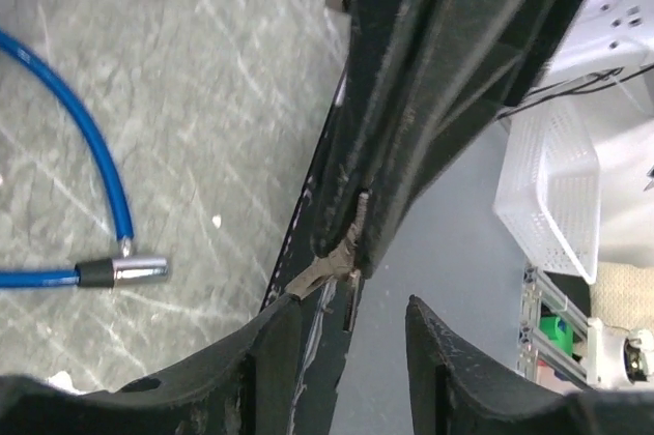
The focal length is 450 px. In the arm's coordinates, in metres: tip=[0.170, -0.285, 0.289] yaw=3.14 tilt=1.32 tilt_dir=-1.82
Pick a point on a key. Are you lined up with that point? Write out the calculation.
Key: at (335, 267)
Spot straight below the gripper: (109, 355)
Error right in the picture: about -0.021 m (measured in the arm's xy plane; from this camera angle, the point appears right of the landing spot)
Error up in the picture: about 0.004 m
Picture right, in the arm's axes = (cos(yaw), sin(yaw)) = (cos(3.14), sin(3.14)) = (-1.000, 0.002)
Picture up, in the arm's axes = (-sin(yaw), cos(yaw)) = (-0.002, -1.000)
Move = error right * picture right + error up * picture up = -0.021 * (-1.000, 0.002) + 0.004 * (-0.002, -1.000) = (0.021, -0.004) m
Target = tip + move = (0.170, -0.285) + (0.021, -0.004) = (0.191, -0.289) m
Distance to move = sqrt(0.021^2 + (-0.004)^2) = 0.021 m
Lined up (within 0.02 m)? 0.021 >= 0.02, so no
